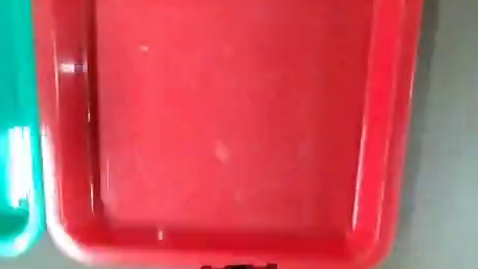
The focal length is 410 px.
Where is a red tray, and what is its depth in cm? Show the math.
Position in the image: (226, 62)
Endpoints: (41, 97), (409, 97)
Size in the image = 409 - 41 = 368 px
Real size ~ 26.0 cm
Depth = focal length * real size / size in the image = 410 * 26.0 / 368 = 29.0 cm
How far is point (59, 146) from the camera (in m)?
0.294
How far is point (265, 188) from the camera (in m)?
0.325
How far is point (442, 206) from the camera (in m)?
0.329
